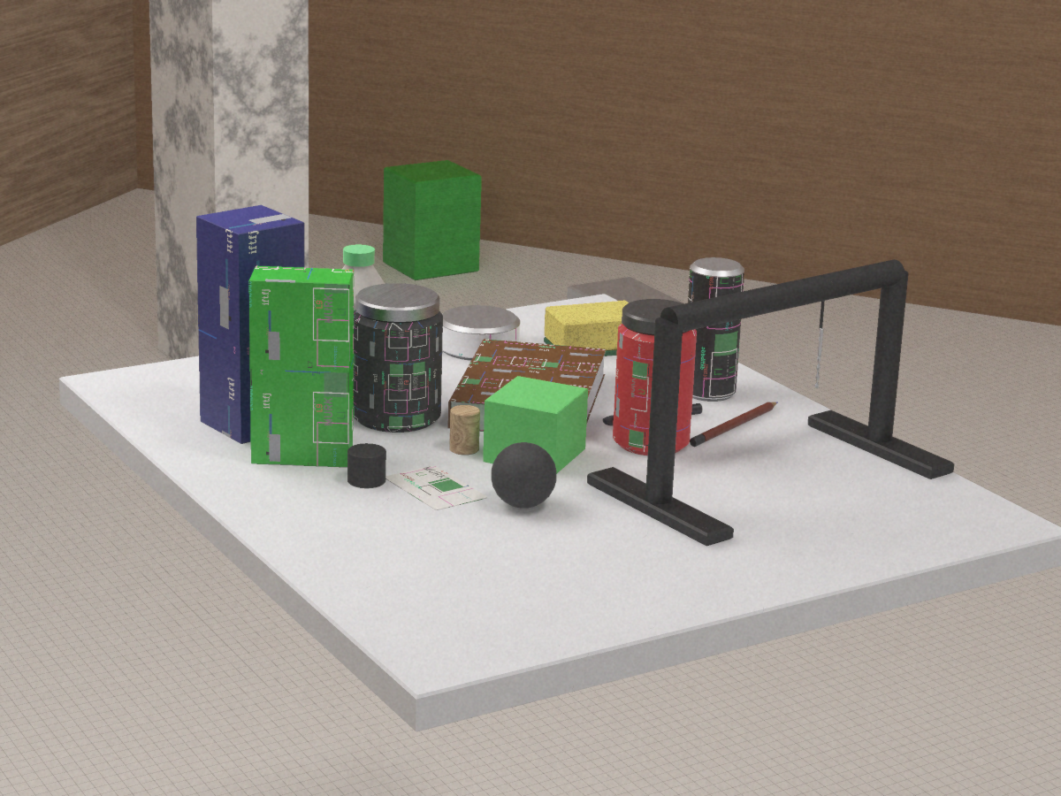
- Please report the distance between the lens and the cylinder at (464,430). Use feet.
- 6.5 ft
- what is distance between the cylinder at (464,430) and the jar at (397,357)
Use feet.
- 0.3 ft
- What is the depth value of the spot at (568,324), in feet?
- 7.4 ft
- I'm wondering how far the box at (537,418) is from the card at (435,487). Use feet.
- 0.4 ft
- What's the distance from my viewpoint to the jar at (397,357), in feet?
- 6.6 ft
